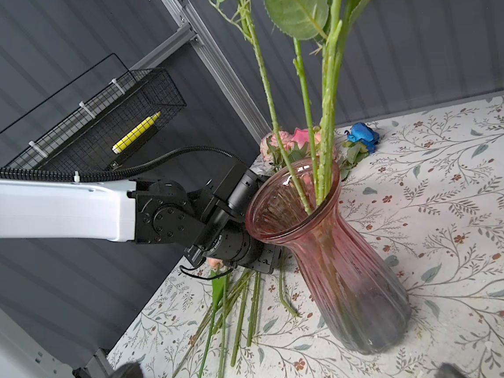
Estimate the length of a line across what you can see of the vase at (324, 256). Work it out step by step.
Real size ≈ 21.9 cm
Edges: (278, 172), (376, 352)
Apparent size = √((376 − 278)² + (352 − 172)²) = 205 px
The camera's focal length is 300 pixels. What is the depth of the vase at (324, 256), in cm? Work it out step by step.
Distance = focal length × real size ÷ apparent size = 300 × 21.9 ÷ 205 = 32.0 cm
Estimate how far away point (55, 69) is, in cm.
63.7
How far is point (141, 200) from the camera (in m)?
0.329
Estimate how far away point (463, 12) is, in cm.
50.6
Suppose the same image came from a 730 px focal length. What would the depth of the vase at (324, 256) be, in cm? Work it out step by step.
Distance = focal length × real size ÷ apparent size = 730 × 21.9 ÷ 205 = 78.0 cm
